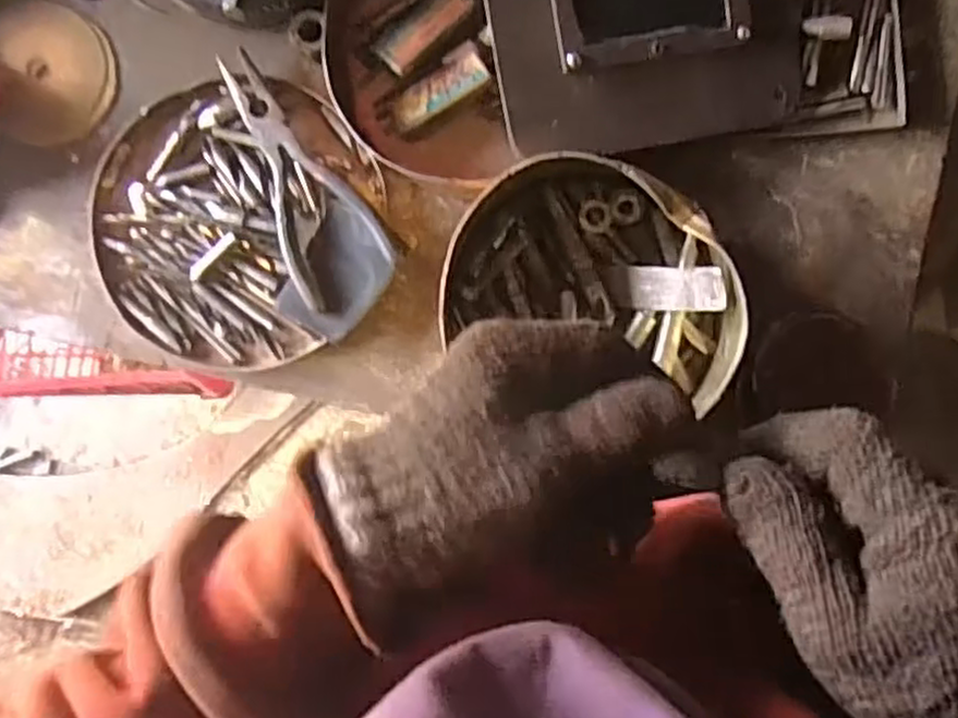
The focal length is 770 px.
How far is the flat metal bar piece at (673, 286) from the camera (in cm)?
51.7
